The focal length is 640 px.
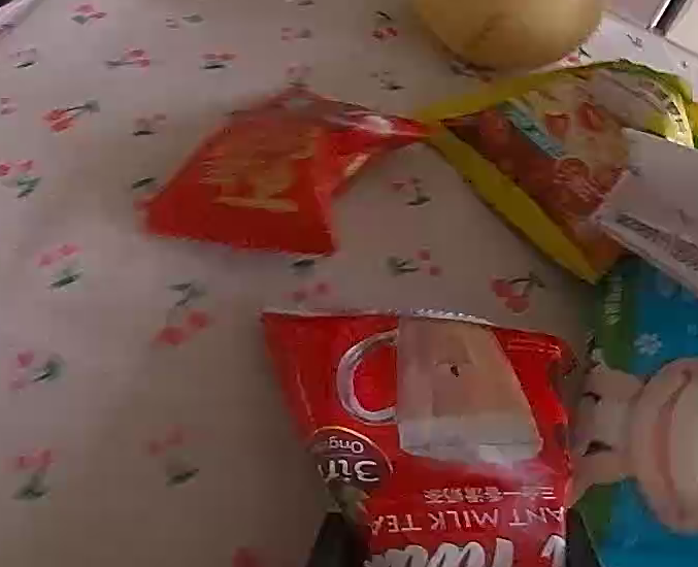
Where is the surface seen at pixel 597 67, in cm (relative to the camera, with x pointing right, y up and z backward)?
(8.2, 7.7, -19.7)

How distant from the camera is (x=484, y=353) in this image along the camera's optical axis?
12.3 centimetres

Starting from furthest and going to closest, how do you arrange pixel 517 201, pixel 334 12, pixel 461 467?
pixel 334 12
pixel 517 201
pixel 461 467

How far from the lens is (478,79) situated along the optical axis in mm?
239

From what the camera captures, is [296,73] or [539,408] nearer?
[539,408]

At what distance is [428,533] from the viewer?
9.9cm

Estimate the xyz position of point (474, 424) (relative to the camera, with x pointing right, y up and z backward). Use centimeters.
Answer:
(2.3, -2.6, -11.2)

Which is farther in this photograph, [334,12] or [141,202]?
[334,12]

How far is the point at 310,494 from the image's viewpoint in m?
0.133

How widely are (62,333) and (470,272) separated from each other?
0.112 m

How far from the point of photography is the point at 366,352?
126 mm

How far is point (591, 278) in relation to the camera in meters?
0.171

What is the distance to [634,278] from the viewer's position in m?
0.164

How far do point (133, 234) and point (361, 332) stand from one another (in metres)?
0.076

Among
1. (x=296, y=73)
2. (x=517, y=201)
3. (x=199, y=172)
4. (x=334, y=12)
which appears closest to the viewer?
(x=199, y=172)

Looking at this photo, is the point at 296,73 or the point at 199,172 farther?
the point at 296,73

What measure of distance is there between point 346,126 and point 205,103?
0.061m

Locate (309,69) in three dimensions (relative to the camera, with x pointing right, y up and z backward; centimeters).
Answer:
(-1.6, 7.8, -22.3)

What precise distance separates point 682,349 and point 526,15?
5.26 inches

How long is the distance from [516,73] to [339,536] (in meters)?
0.200

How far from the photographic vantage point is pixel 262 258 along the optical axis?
0.554ft

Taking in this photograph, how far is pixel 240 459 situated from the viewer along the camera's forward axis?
0.135 meters

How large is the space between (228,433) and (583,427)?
85 millimetres
